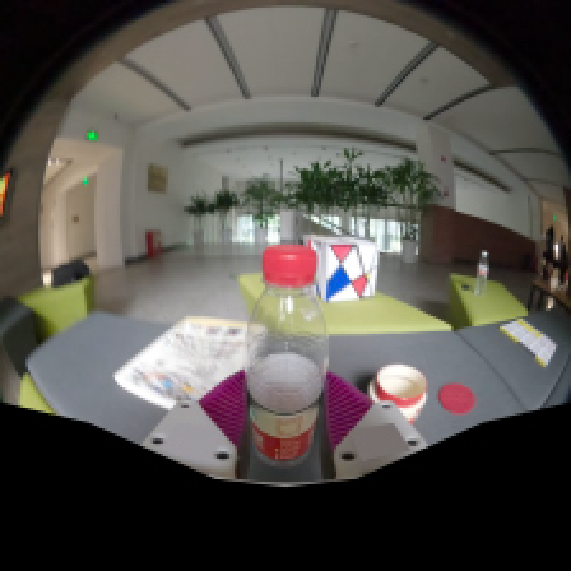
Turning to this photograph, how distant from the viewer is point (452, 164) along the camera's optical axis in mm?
3055

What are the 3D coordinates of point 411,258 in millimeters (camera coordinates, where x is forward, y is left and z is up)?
(3696, -2359, 487)

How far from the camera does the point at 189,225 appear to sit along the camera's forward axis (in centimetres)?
596.7

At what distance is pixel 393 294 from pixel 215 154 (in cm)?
630.6

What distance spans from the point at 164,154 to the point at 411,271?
5.859 m

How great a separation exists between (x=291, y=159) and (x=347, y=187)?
381.0 centimetres

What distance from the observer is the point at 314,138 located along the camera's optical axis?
4.705 meters

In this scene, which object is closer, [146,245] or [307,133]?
[146,245]

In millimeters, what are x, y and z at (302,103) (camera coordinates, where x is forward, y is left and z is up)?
(3088, -300, 3370)

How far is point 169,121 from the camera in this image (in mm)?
3179

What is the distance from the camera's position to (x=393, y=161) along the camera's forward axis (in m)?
5.446

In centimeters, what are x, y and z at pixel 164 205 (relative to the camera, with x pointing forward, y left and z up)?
(460.4, 295.9, 193.6)

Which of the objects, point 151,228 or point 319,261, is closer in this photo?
point 319,261

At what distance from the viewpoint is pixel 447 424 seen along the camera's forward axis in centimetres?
23.2

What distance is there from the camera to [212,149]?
522.0 cm

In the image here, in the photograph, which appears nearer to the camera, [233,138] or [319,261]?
[319,261]

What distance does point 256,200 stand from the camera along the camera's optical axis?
18.139ft

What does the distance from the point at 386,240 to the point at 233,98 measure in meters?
4.585

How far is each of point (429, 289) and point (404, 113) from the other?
3.408 metres

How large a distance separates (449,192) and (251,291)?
4.570m

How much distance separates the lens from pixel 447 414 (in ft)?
0.833

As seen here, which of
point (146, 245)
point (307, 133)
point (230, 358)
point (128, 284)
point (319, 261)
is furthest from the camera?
point (307, 133)

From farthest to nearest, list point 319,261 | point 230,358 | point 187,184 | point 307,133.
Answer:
point 187,184, point 307,133, point 319,261, point 230,358
